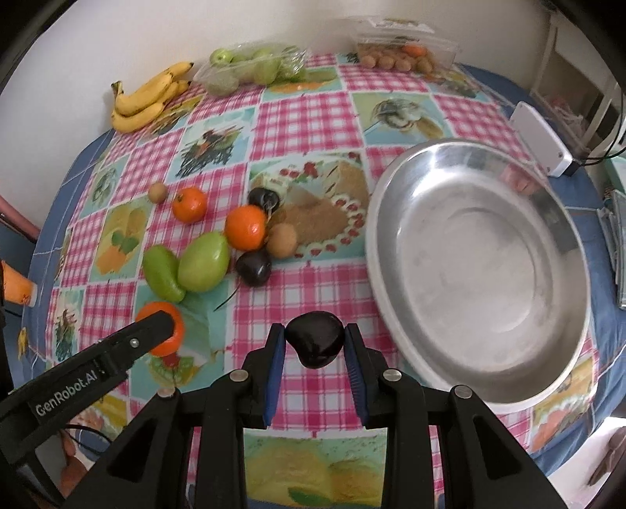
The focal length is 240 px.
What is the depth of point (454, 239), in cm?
17.8
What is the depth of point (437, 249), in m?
0.177
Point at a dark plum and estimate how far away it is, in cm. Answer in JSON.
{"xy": [315, 343], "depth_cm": 11.0}
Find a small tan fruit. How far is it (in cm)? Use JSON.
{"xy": [157, 192], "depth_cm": 22.7}
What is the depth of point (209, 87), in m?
0.281
